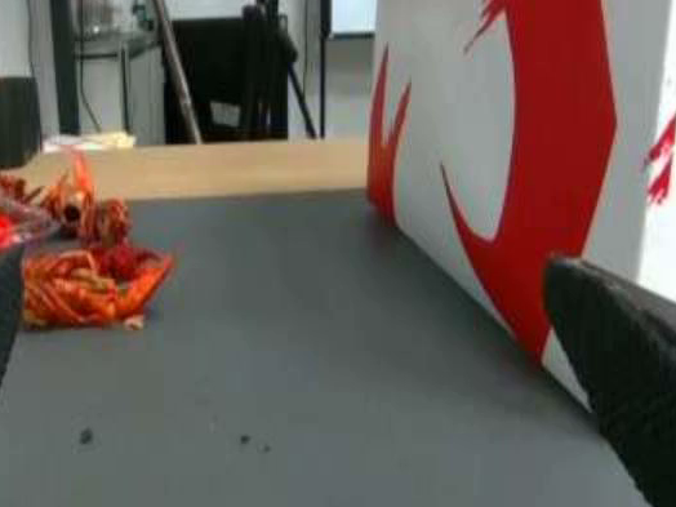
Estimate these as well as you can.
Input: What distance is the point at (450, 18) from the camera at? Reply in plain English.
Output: The point at (450, 18) lies at roughly 331 mm from the camera.
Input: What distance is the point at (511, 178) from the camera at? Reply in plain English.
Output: The point at (511, 178) lies at roughly 295 mm from the camera.
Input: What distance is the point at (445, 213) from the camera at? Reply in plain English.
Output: The point at (445, 213) lies at roughly 360 mm from the camera.
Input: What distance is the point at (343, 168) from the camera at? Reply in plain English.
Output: The point at (343, 168) lies at roughly 635 mm from the camera.
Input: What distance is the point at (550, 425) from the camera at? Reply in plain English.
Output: The point at (550, 425) lies at roughly 254 mm from the camera.
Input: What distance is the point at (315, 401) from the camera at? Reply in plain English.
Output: The point at (315, 401) lies at roughly 263 mm from the camera.
